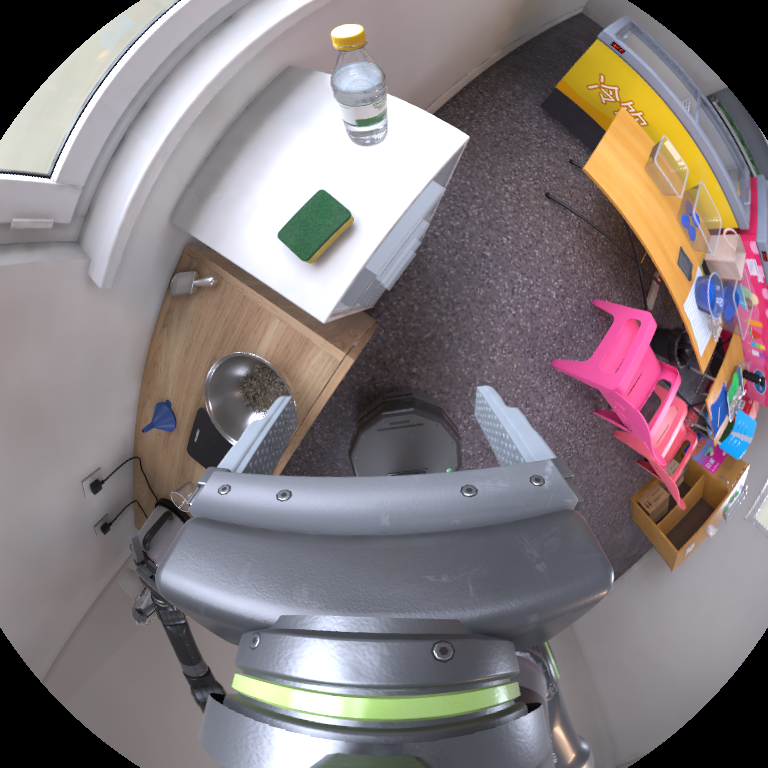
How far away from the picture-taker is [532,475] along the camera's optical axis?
2.67 inches

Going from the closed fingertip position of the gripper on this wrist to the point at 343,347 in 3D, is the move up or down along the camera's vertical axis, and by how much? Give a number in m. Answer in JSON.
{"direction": "up", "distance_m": 0.083}

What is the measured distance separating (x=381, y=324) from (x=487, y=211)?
767 mm

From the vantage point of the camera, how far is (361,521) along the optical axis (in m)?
0.060

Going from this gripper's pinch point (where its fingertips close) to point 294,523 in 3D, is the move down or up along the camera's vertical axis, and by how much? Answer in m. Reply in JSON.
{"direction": "down", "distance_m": 0.021}

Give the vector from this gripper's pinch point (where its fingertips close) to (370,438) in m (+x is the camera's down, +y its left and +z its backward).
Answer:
(0.218, 0.058, -0.983)

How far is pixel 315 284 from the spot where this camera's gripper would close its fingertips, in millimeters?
286

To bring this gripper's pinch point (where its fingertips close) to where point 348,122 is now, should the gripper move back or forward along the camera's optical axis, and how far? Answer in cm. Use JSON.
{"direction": "forward", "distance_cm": 7.8}

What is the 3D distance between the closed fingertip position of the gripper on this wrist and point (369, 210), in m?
0.319

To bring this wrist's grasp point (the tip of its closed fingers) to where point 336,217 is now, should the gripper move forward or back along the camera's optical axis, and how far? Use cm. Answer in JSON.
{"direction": "forward", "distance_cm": 15.5}

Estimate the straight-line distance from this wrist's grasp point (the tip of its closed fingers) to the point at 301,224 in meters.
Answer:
0.304

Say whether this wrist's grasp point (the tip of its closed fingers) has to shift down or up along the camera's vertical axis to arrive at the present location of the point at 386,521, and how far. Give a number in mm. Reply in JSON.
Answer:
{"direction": "down", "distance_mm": 20}

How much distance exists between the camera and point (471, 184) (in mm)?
1023

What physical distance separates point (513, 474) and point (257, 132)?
0.570 meters

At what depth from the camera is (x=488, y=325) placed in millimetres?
1232

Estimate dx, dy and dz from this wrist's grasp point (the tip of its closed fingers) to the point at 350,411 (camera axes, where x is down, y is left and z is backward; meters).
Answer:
(0.128, 0.172, -1.232)

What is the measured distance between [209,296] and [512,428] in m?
0.578

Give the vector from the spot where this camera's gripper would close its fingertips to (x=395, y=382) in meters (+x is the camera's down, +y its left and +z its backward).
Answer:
(-0.021, -0.056, -1.175)

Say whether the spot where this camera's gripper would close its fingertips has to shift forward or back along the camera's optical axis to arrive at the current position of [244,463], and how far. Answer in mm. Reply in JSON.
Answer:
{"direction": "back", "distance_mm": 62}

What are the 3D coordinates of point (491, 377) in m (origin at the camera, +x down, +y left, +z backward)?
(-0.033, -0.542, -1.309)
